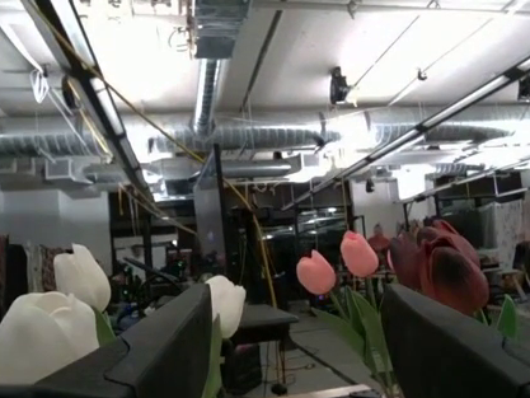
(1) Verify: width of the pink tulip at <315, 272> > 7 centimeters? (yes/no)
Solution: No
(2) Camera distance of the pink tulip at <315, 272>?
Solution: 44.7 centimeters
